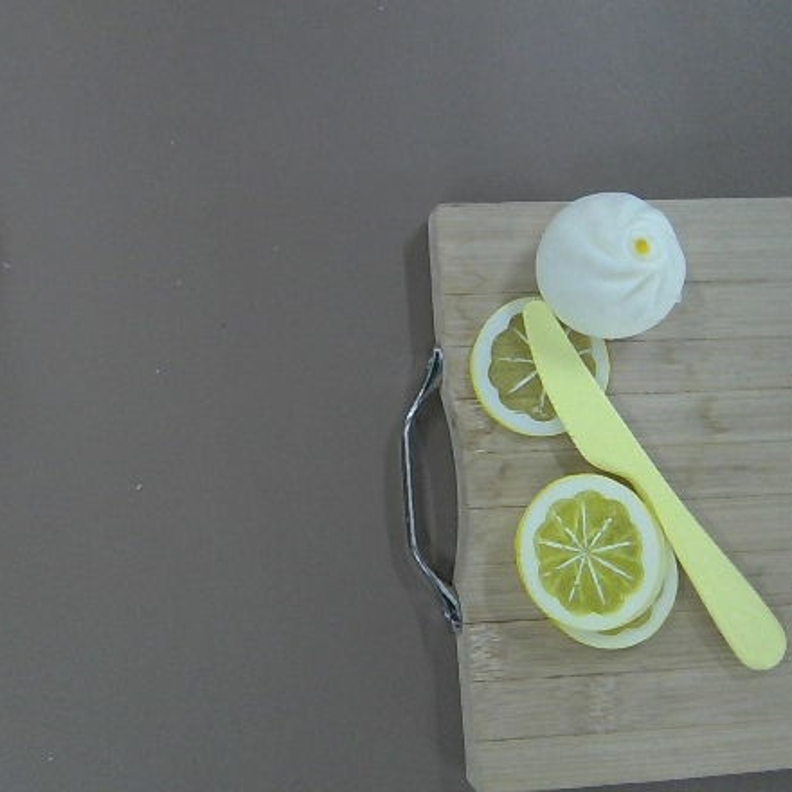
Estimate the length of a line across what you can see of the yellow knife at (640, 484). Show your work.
Real span ≈ 16.6 cm
Edge pixels: (526, 328), (773, 664)
Span in pixels = √((773 - 526)² + (664 - 328)²) = 417 px
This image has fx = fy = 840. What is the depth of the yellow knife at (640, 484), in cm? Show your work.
Distance from the camera = focal length · real span / span in pixels = 840 · 16.6 / 417 = 33.4 cm
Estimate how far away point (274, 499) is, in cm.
34.9
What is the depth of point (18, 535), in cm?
33.9
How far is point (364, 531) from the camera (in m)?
0.350
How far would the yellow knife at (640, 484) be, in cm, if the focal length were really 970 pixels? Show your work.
Distance from the camera = focal length · real span / span in pixels = 970 · 16.6 / 417 = 38.6 cm
